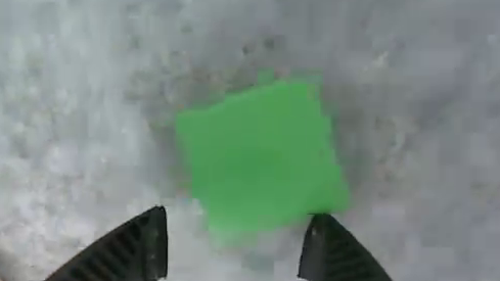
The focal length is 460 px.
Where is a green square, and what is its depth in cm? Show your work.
Location: (259, 154)
Opposite edges: (188, 182), (331, 139)
Span in the image = √((331 − 188)² + (182 − 139)²) = 149 px
Actual span ≈ 3.9 cm
Distance from the camera = focal length × actual span ÷ span in the image = 460 × 3.9 ÷ 149 = 12.0 cm
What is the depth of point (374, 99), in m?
0.12
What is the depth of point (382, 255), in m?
0.13
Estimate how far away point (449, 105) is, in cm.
11.9
